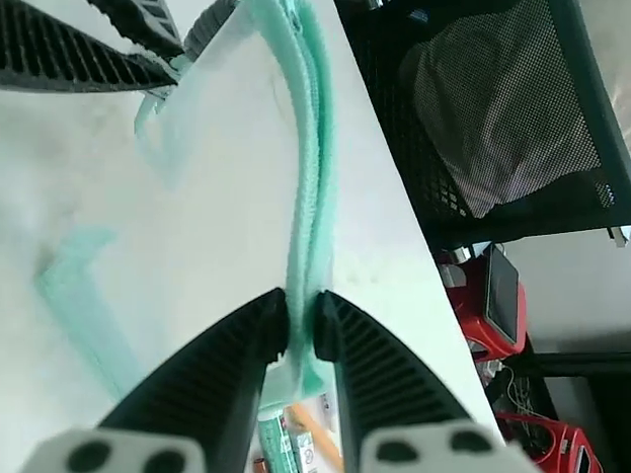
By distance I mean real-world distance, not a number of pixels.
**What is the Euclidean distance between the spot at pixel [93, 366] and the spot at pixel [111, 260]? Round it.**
6 cm

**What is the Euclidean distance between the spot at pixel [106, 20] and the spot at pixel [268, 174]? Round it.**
13 cm

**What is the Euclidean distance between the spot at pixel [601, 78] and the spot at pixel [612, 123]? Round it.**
6 cm

